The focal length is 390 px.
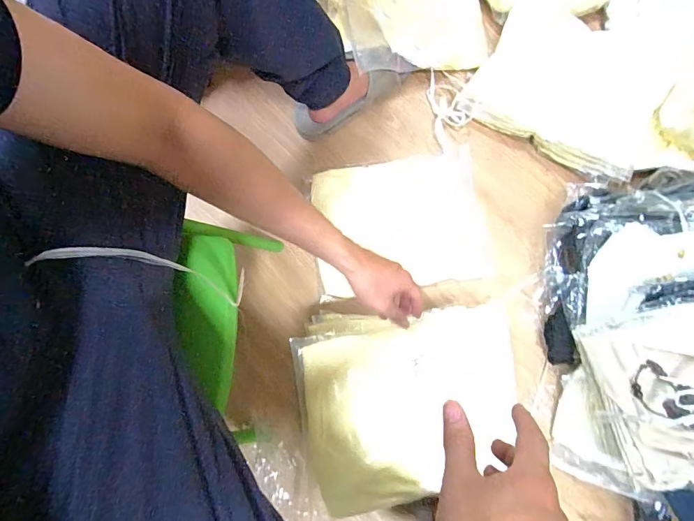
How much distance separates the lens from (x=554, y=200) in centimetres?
73.6

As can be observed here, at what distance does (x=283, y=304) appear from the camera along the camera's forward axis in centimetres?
72.6

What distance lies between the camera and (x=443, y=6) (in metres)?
0.777

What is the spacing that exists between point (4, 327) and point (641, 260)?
2.574 ft

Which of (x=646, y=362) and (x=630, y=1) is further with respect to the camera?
(x=630, y=1)

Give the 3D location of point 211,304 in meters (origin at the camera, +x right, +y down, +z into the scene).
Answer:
(-0.173, 0.056, 0.497)

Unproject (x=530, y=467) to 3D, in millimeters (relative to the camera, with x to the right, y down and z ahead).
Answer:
(112, 126, 237)

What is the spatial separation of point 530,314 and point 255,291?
50.2cm

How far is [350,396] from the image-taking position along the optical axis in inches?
21.14

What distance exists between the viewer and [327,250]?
443 mm

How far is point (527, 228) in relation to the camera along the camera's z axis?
72.8 centimetres

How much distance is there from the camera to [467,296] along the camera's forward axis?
0.700 meters

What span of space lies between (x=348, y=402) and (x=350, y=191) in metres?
0.382

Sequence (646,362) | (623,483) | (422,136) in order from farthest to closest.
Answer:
(422,136) → (623,483) → (646,362)

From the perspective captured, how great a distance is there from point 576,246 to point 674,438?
11.41 inches

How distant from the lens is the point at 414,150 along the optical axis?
0.757 m

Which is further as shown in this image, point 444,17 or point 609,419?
point 444,17

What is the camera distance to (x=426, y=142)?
2.493 feet

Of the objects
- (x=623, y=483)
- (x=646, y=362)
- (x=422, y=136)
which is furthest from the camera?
(x=422, y=136)

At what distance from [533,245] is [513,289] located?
0.095 meters

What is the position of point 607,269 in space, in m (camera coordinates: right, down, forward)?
(0.407, 0.014, 0.608)

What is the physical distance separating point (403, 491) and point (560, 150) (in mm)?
637

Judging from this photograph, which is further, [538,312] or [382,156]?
[382,156]
